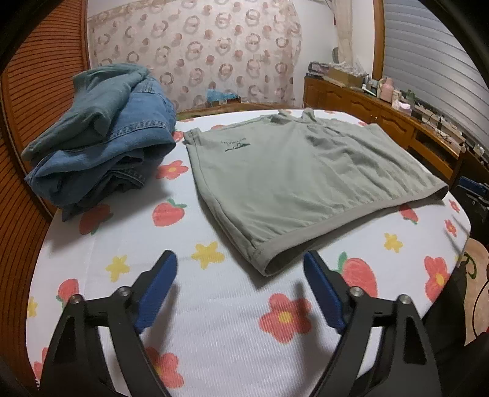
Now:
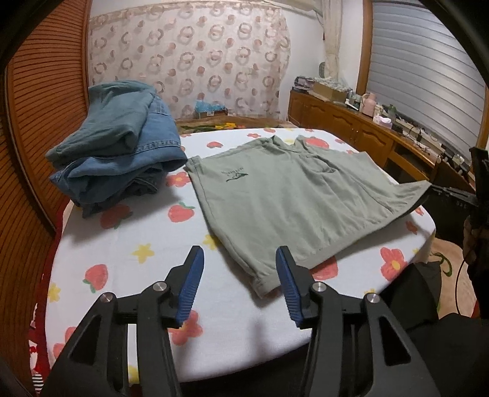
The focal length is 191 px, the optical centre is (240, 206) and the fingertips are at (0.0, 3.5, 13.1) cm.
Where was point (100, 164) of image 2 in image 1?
[68, 158]
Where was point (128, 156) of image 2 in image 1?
[100, 145]
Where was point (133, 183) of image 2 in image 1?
[113, 178]
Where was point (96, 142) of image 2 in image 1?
[63, 132]
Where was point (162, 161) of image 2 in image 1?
[140, 147]
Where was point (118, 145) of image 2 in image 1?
[88, 132]
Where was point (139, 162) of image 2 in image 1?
[112, 150]
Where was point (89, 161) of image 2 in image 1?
[57, 155]
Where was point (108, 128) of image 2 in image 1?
[77, 113]
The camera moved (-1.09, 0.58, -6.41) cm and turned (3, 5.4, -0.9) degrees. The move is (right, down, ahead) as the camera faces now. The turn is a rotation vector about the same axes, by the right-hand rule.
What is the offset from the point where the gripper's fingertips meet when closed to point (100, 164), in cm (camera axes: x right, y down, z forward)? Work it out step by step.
Same point in image 1: (68, 158)
Lens distortion: too large to triangulate
Depth by eye ~ 16.8 cm
Right of the camera ~ -15.7 cm
Down from the camera ~ -4.7 cm
From the fingertips = (right, down, depth) - fingertips = (-15.7, -4.7, 16.8) - (0.0, 3.5, 13.1) = (-15.7, -8.2, 3.7) cm
Between the fingers? no
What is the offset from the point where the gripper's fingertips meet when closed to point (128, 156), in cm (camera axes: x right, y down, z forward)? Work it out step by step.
Same point in image 1: (100, 145)
Lens distortion: too large to triangulate
Depth by eye ~ 19.0 cm
Right of the camera ~ -13.2 cm
Down from the camera ~ -5.9 cm
From the fingertips = (right, down, depth) - fingertips = (-13.2, -5.9, 19.0) - (0.0, 3.5, 13.1) = (-13.2, -9.4, 5.9) cm
Between the fingers? no
